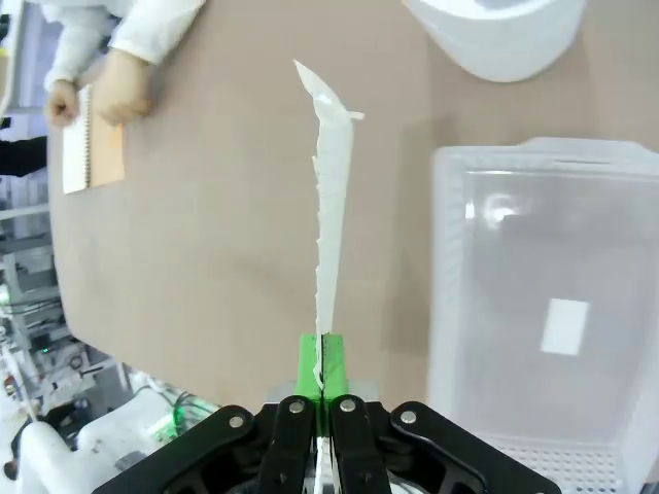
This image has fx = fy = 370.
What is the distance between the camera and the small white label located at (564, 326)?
about 27.9 centimeters
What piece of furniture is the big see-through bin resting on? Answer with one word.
Table
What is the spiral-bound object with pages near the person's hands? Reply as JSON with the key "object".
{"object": "notebook"}
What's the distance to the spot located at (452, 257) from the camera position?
about 27.9 centimeters
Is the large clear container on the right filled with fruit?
No, it isn't.
